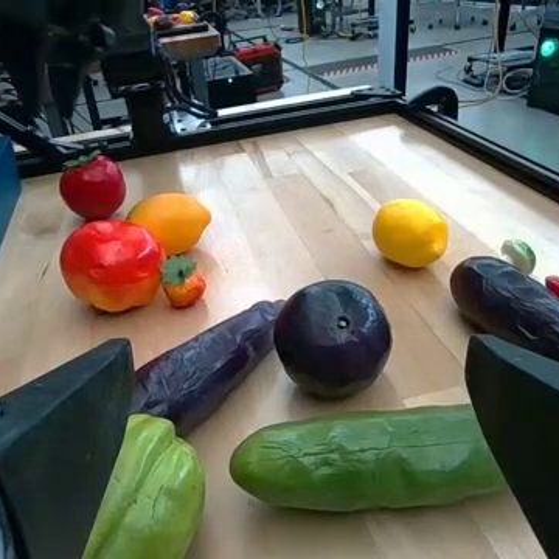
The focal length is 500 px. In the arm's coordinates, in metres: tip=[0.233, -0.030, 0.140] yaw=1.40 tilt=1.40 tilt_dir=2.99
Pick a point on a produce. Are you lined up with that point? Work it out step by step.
Produce: at (292, 457)
Spot straight below the gripper: below the picture
Offset right in the picture ≈ -0.001 m
Offset up in the picture ≈ 0.068 m
Picture right, in the arm's axes = (cos(yaw), sin(yaw)) = (cos(1.40), sin(1.40)) = (0.170, 0.985)
Picture up, in the arm's axes = (-sin(yaw), cos(yaw)) = (-0.985, 0.170)
Move = offset right × picture right + offset up × picture up = -0.001 × (0.170, 0.985) + 0.068 × (-0.985, 0.170) = (-0.067, 0.011) m
New position = tip + move = (0.233, -0.030) + (-0.067, 0.011) = (0.166, -0.019) m
Distance to move = √((-0.067)² + 0.011²) = 0.068 m
Lined up (within 0.02 m)? 0.068 ≥ 0.02, so no
